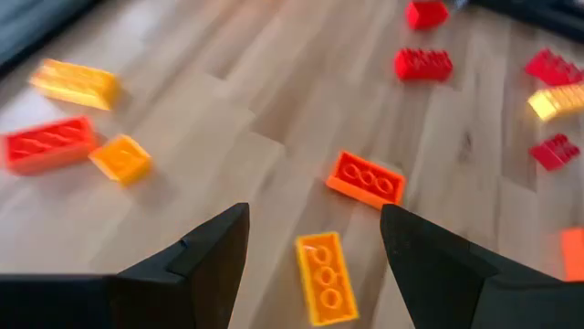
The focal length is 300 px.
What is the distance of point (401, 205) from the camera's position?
0.935 ft

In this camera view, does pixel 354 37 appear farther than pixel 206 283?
Yes

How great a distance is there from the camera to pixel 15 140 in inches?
9.55

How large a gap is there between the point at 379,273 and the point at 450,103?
0.753 feet

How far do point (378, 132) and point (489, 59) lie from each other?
228 millimetres

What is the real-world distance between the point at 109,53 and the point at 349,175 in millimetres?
294

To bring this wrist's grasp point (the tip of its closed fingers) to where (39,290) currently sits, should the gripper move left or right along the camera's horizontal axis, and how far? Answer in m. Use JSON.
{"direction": "left", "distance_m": 0.040}

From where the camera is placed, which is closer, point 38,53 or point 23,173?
point 23,173

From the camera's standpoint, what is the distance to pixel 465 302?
0.07 metres

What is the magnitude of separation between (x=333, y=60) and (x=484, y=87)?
199 mm

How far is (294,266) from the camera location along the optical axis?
9.73 inches

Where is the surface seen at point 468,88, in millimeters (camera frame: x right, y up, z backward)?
(222, 101, -374)

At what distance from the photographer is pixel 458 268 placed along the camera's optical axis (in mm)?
66

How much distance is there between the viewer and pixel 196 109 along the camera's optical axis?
306 millimetres

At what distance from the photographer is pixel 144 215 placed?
9.87 inches

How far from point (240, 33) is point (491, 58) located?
345 millimetres

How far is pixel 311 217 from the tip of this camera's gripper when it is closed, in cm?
16.1

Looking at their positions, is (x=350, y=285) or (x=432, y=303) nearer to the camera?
(x=432, y=303)

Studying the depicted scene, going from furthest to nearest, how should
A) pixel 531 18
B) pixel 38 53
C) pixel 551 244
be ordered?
pixel 531 18 → pixel 38 53 → pixel 551 244

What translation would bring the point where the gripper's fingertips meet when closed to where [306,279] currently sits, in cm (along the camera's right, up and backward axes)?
(-0.1, -6.7, -11.7)

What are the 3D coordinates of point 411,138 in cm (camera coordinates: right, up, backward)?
(12.9, 3.2, -32.4)

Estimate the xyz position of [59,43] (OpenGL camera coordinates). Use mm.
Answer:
(-257, 136, -321)

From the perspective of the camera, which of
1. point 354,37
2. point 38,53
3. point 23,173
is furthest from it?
point 354,37

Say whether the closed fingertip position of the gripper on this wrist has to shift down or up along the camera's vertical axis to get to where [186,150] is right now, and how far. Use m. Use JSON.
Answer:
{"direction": "up", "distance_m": 0.035}

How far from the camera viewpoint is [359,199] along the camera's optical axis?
0.27 m

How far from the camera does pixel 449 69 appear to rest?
360 millimetres
